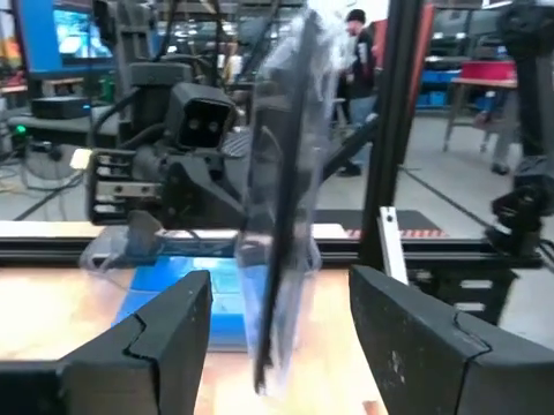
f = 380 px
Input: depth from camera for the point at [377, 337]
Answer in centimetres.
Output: About 9.1 cm.
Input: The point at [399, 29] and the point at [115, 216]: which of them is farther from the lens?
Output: The point at [399, 29].
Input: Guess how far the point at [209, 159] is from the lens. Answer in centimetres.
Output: About 31.3 cm.
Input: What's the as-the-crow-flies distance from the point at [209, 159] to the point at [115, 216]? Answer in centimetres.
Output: About 8.9 cm.
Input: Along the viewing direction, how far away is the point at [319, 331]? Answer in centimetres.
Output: About 49.9 cm.
